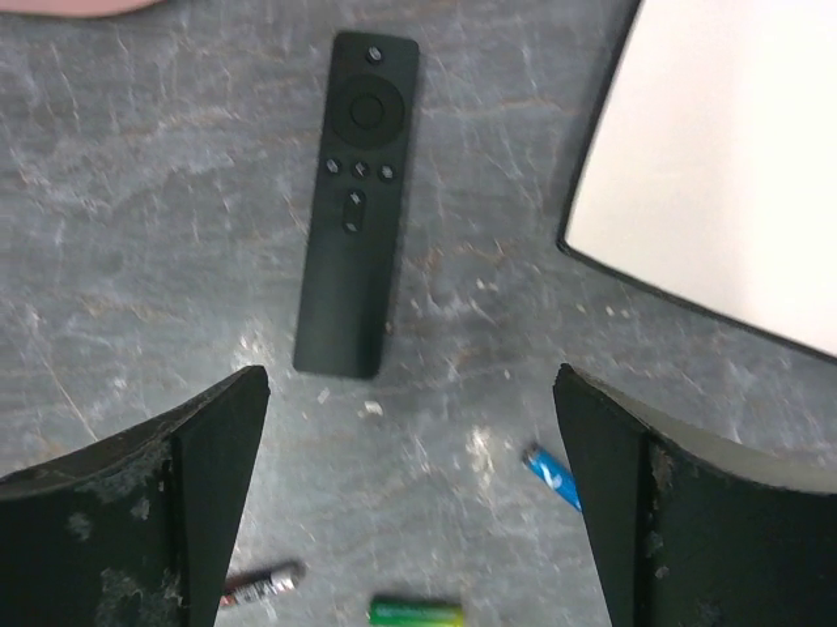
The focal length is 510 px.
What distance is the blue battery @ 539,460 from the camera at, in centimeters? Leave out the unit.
22.7
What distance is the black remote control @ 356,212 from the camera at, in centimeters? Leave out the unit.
22.0
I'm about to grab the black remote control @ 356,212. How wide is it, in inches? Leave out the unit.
1.5
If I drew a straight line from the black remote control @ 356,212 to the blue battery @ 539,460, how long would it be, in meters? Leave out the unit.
0.136
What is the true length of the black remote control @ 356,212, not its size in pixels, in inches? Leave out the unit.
5.9
